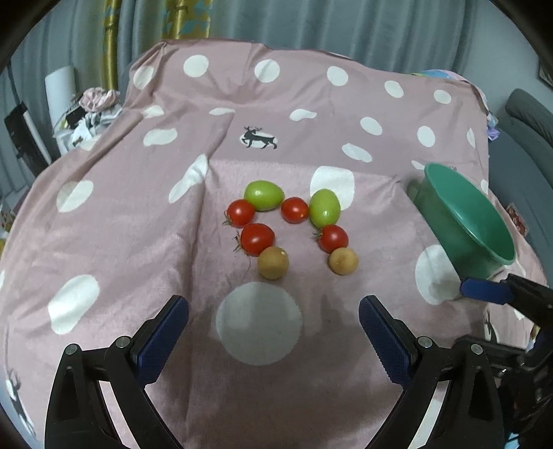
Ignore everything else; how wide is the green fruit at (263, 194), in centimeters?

I'd say 4.0 centimeters.

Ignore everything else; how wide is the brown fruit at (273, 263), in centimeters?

I'd say 2.6 centimeters.

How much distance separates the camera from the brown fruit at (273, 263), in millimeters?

Somewhere near 172 millimeters.

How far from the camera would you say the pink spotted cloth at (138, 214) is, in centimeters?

Looks like 20.5 centimeters.

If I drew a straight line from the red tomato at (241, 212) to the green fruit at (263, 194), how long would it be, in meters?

About 0.033 meters, straight-line.

